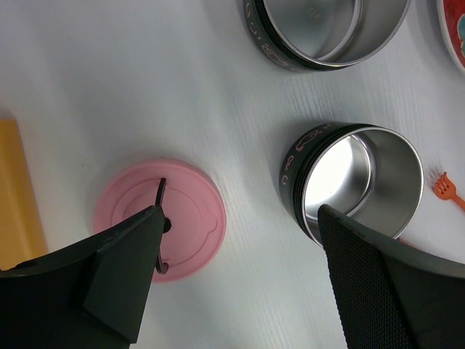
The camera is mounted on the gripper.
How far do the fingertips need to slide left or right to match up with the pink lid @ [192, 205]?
The horizontal offset in the image from the tool tip to the pink lid @ [192, 205] is 4.3 centimeters to the left.
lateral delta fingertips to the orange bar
The lateral move that lines the hand up with the orange bar is 18.3 centimeters to the left.
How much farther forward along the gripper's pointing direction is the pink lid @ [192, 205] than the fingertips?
Depth-wise, along the approach, the pink lid @ [192, 205] lies in front of the fingers by 7.0 centimeters.
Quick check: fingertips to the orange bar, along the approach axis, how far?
Along where the gripper points, the separation between its tips and the orange bar is 3.2 centimeters.
